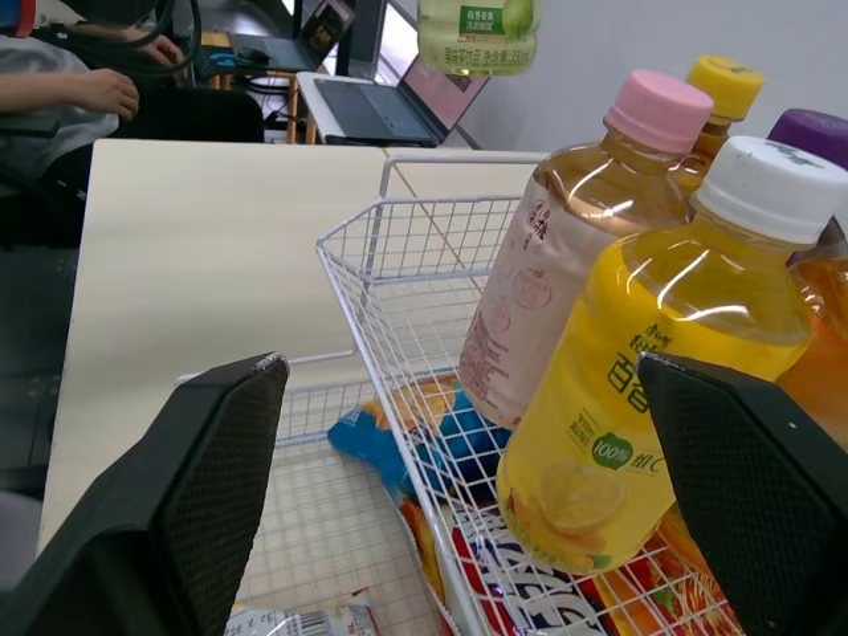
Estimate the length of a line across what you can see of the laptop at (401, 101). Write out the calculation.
True size ≈ 36.5 cm
Opposite edges: (323, 99), (470, 103)
Size in pixels = sqrt((470 - 323)^2 + (103 - 99)^2) = 147 px
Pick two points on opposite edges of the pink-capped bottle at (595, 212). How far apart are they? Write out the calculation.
True size ≈ 16.4 cm
Opposite edges: (460, 377), (697, 90)
Size in pixels = sqrt((697 - 460)^2 + (377 - 90)^2) = 372 px
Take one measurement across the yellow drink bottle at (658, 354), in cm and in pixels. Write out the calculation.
True size ≈ 16.6 cm
Opposite edges: (513, 529), (821, 160)
Size in pixels = sqrt((821 - 513)^2 + (529 - 160)^2) = 481 px
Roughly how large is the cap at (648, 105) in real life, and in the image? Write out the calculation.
True size ≈ 3.1 cm
Opposite edges: (619, 91), (699, 131)
Size in pixels = sqrt((699 - 619)^2 + (131 - 91)^2) = 89 px
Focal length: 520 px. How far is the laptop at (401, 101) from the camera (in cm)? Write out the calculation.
Depth = focal length * true size / size in pixels = 520 * 36.5 / 147 = 129.1 cm
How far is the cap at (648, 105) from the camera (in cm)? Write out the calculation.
Depth = focal length * true size / size in pixels = 520 * 3.1 / 89 = 18.1 cm
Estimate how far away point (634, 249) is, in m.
0.156
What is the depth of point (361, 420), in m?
0.365
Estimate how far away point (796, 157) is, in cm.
13.0
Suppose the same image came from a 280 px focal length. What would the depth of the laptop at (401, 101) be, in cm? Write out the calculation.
Depth = focal length * true size / size in pixels = 280 * 36.5 / 147 = 69.5 cm
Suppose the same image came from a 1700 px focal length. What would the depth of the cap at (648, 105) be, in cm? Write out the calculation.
Depth = focal length * true size / size in pixels = 1700 * 3.1 / 89 = 59.2 cm
